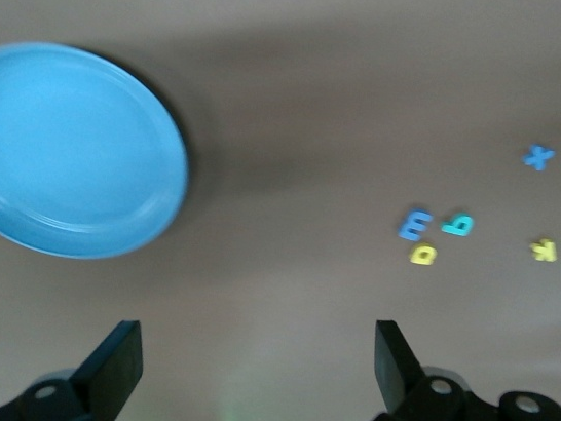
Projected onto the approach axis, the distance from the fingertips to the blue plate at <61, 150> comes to 194 millimetres.
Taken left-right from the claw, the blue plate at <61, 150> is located 189 millimetres to the left.
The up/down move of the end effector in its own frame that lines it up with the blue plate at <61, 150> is 71 millimetres up.
